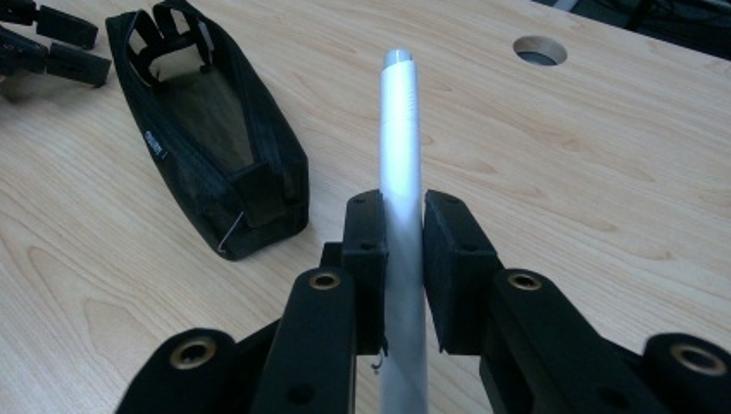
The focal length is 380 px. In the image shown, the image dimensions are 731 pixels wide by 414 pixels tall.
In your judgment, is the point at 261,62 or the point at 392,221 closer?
the point at 392,221

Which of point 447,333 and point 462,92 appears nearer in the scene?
point 447,333

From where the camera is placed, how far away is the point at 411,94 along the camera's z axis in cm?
12.5

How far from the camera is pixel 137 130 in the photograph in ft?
0.947

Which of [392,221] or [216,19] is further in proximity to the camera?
[216,19]

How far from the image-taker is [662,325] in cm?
20.5

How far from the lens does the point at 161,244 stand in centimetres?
23.2

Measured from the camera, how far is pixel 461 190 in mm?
257

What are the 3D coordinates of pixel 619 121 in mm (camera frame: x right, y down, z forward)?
(204, -68, 297)

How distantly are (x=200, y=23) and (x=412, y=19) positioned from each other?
0.211 m

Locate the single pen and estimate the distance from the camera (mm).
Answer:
(399, 137), 117 mm

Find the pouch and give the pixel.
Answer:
(211,147)

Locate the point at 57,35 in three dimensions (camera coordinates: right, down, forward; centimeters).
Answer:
(-27.0, -15.1, 32.7)

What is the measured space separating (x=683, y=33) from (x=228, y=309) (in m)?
1.958

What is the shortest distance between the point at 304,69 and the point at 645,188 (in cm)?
28.2

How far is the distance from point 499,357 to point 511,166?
219 mm

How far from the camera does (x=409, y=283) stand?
0.097 meters

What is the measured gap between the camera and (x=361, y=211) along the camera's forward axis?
95 mm

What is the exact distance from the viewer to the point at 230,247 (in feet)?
0.690
